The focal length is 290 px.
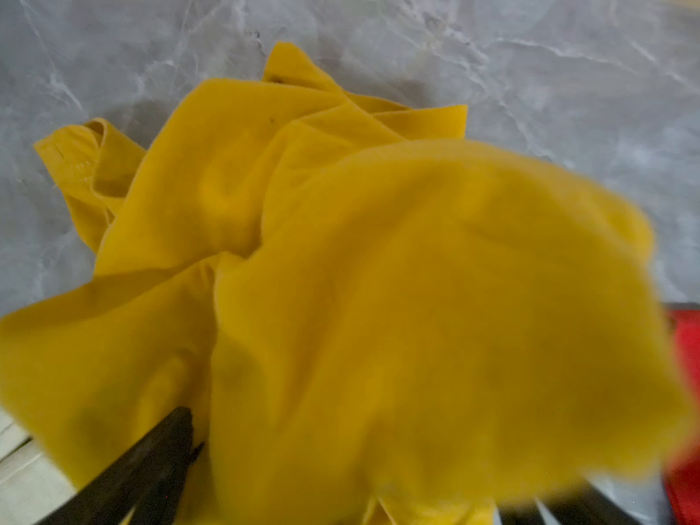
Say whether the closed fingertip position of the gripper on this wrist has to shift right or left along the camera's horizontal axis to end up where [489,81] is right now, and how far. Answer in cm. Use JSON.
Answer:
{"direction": "right", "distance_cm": 9.0}

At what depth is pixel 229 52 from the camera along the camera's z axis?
0.167m

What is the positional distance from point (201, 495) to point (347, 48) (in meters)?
0.208

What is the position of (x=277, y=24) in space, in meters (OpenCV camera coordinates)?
(-0.044, -0.132, 0.172)

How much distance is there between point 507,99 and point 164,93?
202 millimetres

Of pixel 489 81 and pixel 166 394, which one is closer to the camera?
pixel 166 394

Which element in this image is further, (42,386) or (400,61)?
(400,61)

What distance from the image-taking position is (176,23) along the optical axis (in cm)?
16.5

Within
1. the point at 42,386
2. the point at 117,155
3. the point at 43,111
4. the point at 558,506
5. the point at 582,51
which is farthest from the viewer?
the point at 582,51

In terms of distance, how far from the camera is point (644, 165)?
18.7 centimetres

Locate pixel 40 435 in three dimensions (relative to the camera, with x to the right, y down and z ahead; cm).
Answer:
(-9.4, 4.9, 8.5)

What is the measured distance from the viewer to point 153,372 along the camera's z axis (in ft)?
0.304

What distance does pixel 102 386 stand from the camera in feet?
0.290

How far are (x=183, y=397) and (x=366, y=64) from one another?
0.183 metres

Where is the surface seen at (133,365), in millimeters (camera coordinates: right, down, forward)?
(-69, 31, 91)

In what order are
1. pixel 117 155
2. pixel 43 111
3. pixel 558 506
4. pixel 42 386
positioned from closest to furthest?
pixel 558 506, pixel 42 386, pixel 117 155, pixel 43 111

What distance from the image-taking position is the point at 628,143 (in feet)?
0.616

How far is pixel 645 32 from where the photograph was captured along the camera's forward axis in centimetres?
19.8

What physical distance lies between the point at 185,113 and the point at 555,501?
0.473ft

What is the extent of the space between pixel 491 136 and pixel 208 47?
173 millimetres

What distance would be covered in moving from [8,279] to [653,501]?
0.356 meters

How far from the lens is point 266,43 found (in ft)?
0.557

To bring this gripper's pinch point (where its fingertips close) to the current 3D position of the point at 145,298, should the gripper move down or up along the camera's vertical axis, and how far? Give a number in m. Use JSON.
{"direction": "up", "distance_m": 0.038}

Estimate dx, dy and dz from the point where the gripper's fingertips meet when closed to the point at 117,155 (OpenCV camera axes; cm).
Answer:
(-9.9, -9.4, 3.1)

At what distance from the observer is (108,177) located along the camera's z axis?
0.404ft

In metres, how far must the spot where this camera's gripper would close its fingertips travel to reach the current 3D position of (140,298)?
0.076

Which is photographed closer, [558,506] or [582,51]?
[558,506]
